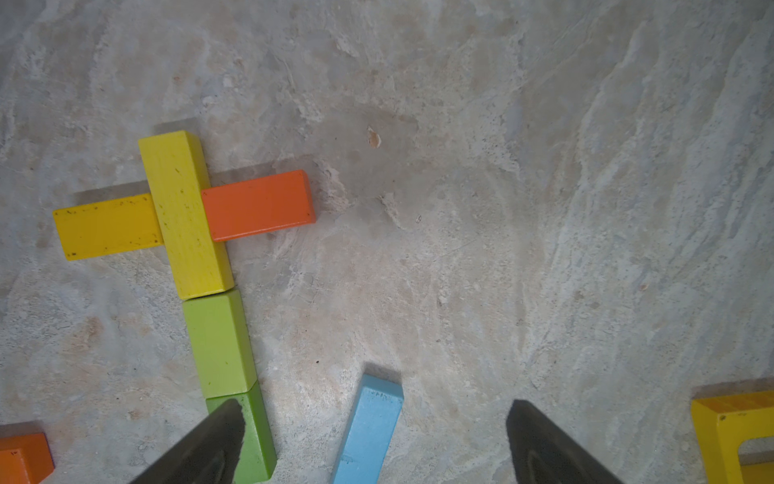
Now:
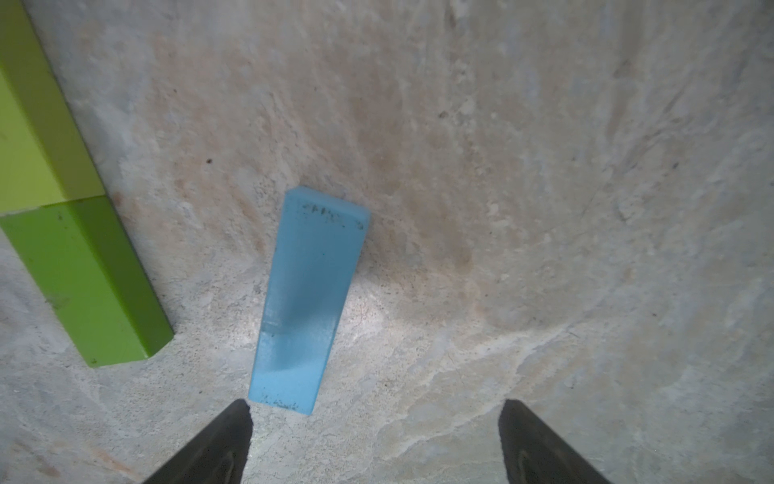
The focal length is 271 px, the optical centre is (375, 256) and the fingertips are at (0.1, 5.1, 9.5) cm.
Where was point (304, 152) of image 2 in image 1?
[368, 357]
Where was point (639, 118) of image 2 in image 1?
[532, 341]
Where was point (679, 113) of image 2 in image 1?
[550, 339]
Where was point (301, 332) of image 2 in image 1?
[365, 461]
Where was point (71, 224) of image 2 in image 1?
[246, 403]
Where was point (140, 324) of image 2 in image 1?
[267, 459]
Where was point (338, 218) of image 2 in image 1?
[389, 398]
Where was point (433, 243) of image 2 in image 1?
[436, 401]
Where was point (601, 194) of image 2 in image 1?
[521, 375]
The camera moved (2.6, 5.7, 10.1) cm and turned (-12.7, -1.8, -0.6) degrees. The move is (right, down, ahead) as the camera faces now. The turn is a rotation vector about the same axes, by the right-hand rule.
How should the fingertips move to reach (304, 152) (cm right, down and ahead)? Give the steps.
In image 1: (368, 357)
Lens distortion: small, but non-square pixels can throw off triangulation
Depth ≈ 9.7 cm
Right of the camera ≈ -2.5 cm
Down from the camera ≈ -3.5 cm
From the fingertips = (right, down, depth) − fingertips = (-2.5, -3.5, 9.7) − (0.1, 5.1, 9.5) = (-2.6, -8.6, 0.2) cm
Would the fingertips close on that exact spot? no
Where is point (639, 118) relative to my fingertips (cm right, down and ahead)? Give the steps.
In image 1: (532, 341)
Lens distortion: small, but non-square pixels can throw off triangulation
Depth ≈ 9.1 cm
Right of the camera ≈ 8.8 cm
Down from the camera ≈ -4.3 cm
From the fingertips = (right, down, depth) − fingertips = (8.8, -4.3, 9.1) − (0.1, 5.1, 9.5) = (8.7, -9.4, -0.4) cm
Would the fingertips close on that exact spot? no
